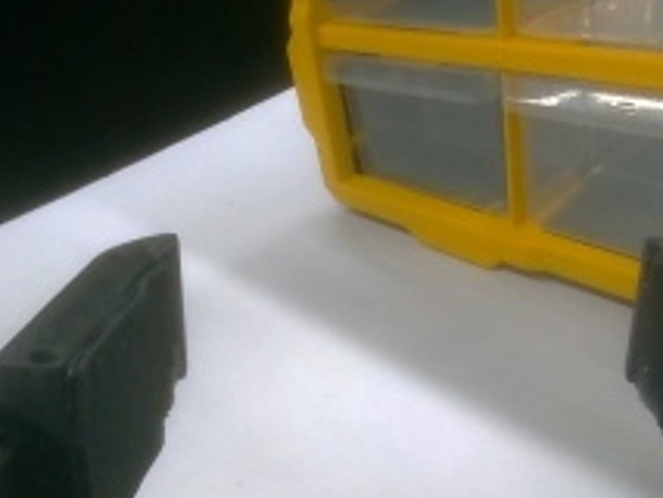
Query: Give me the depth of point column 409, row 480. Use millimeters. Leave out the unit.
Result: 254
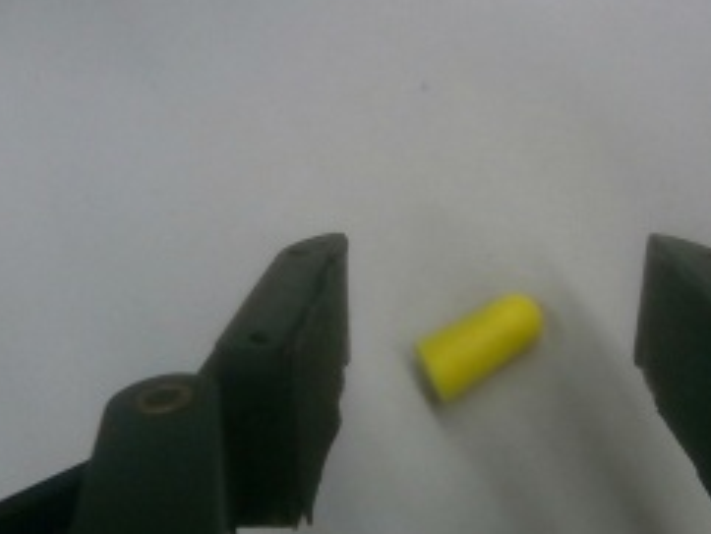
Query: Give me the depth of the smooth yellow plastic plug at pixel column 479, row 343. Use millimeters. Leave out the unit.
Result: 116
